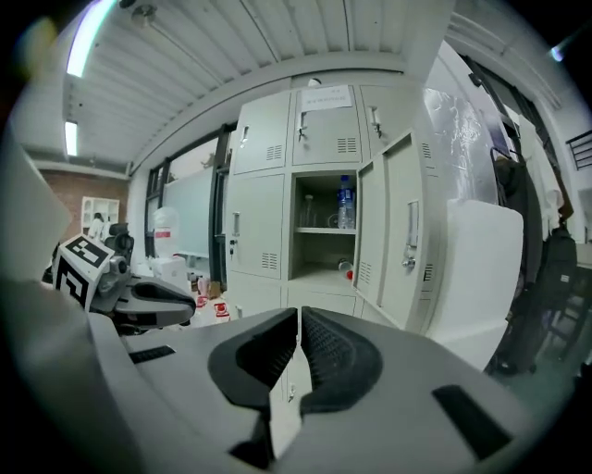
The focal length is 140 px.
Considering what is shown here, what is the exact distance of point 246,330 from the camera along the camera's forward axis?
0.215 ft

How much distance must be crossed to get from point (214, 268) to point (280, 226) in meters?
1.543

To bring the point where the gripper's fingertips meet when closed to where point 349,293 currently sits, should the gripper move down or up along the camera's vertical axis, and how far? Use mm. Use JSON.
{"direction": "down", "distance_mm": 143}

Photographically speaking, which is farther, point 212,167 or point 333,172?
point 212,167

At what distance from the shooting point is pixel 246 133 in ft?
1.884

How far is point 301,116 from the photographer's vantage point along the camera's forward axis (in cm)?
49.2

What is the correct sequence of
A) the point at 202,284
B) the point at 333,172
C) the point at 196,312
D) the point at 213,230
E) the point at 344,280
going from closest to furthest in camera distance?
the point at 333,172
the point at 344,280
the point at 196,312
the point at 202,284
the point at 213,230

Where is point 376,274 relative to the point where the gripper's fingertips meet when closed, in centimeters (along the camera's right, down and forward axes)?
(21.6, 4.2, 23.4)

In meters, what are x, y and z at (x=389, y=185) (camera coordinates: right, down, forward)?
(0.230, -0.135, 0.306)

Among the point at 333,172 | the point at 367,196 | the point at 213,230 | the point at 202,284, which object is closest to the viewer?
the point at 367,196

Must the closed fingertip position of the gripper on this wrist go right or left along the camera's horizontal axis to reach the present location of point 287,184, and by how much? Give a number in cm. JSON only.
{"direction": "left", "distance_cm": 3.8}

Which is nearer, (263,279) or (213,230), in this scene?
(263,279)

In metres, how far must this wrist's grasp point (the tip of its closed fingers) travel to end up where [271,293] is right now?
0.504

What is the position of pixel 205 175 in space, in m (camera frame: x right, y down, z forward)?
(-1.350, -0.925, 1.718)

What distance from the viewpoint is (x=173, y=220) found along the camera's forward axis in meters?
1.154

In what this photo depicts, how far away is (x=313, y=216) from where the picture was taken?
28.74 inches

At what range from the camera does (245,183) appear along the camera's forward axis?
1.897 ft

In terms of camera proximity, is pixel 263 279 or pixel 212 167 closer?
pixel 263 279

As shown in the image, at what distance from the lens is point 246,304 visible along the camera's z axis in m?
0.610

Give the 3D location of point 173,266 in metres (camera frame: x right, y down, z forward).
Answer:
(-1.285, 0.279, 1.143)

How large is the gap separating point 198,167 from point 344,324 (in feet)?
8.602

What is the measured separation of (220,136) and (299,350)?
2.394 m

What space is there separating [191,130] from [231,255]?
7.753ft

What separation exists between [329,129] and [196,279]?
1.949 meters

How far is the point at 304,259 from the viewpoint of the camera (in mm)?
887

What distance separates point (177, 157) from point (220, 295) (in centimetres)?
276.7

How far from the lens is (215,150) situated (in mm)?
1659
